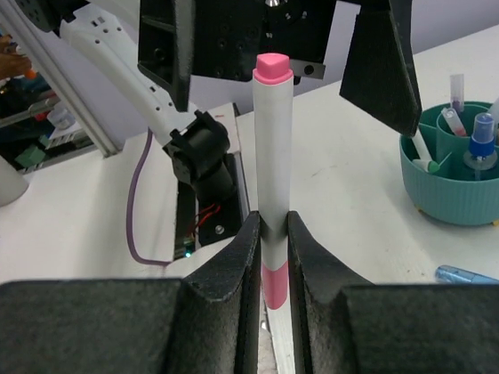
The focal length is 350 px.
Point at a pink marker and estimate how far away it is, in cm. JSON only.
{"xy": [273, 83], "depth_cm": 11.0}
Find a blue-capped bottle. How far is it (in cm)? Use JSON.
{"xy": [480, 157], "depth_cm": 35.4}
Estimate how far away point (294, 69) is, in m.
0.207
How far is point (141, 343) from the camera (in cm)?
3.0
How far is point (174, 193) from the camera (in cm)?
63.1
